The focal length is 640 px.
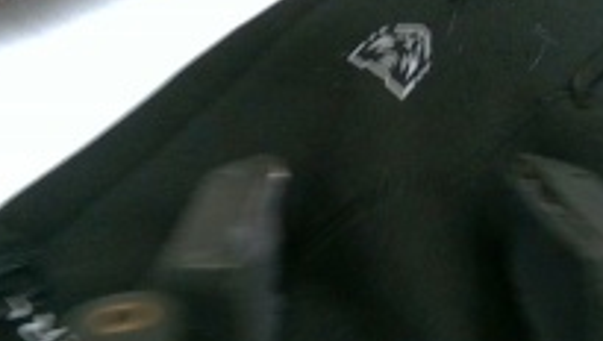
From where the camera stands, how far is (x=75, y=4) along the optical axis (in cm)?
13.8

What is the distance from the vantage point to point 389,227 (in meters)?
0.100

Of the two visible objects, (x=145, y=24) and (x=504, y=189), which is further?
(x=145, y=24)

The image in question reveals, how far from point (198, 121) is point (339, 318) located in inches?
1.56

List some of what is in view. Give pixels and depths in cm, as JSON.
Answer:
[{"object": "black glove", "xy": [425, 160], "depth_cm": 10.5}]

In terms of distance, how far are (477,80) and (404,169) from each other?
2.4 cm

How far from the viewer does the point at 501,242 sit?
0.098 m

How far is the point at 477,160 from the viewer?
0.105 metres

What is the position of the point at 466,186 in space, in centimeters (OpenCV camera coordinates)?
(2.7, 0.3, 10.3)

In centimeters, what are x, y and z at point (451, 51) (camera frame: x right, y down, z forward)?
(2.8, -2.2, 11.6)

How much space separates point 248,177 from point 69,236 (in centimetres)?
2.9

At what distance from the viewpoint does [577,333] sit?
71mm

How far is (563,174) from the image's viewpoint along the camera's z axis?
9.3 cm

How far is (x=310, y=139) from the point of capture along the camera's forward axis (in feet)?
0.356

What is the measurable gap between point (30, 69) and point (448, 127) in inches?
3.32

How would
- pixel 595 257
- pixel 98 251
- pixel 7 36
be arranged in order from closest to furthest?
pixel 595 257
pixel 98 251
pixel 7 36

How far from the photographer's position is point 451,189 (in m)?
0.102

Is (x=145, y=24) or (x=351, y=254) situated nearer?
(x=351, y=254)
